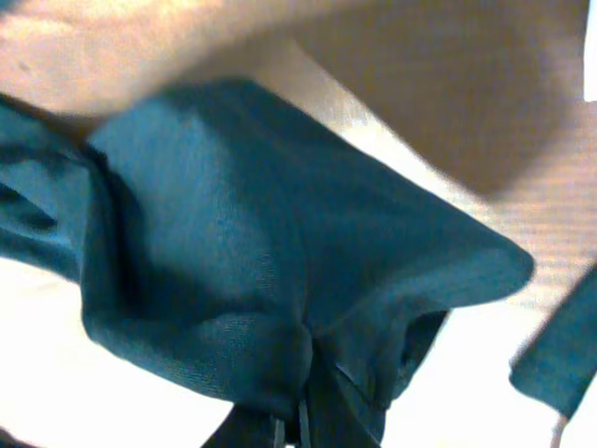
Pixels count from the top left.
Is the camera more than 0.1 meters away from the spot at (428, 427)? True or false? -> True
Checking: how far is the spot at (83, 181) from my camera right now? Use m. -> Around 0.260 meters
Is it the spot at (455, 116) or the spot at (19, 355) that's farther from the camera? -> The spot at (19, 355)
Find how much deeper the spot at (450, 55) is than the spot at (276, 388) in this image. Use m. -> Around 0.113 meters
